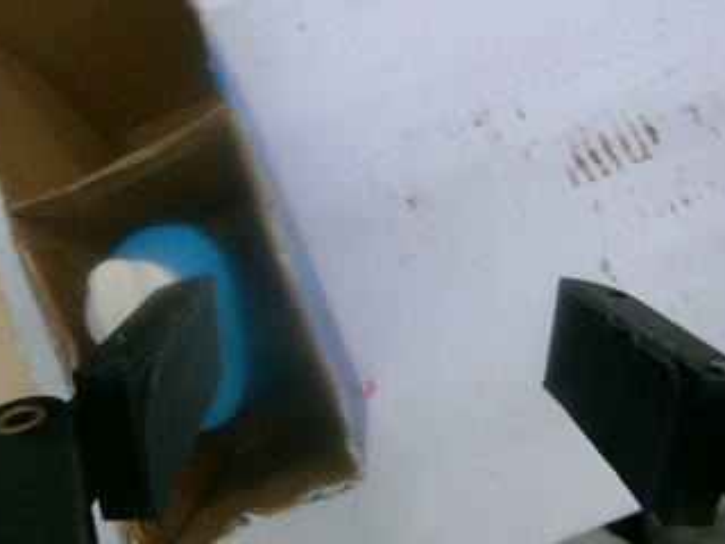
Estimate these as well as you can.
Operator: The white cap seen at x=121, y=298 and point x=479, y=200: which is further from the camera?
Robot: point x=479, y=200
Operator: For point x=306, y=481 and point x=624, y=211, whose distance to the camera is larger?
Robot: point x=624, y=211
Operator: For this image, determine the depth of the cardboard divider seen at x=128, y=189. (in millimeters)
Robot: 209 mm
Operator: The bottle seen at x=236, y=350 or point x=524, y=486, farther from camera?
Robot: point x=524, y=486
